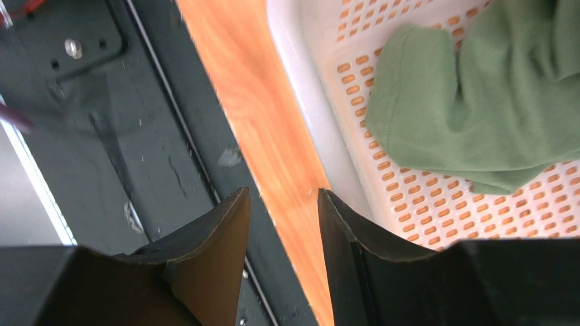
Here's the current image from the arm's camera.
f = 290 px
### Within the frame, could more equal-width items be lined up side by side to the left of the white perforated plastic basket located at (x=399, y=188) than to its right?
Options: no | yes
yes

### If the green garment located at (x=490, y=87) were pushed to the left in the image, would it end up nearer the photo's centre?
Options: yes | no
yes

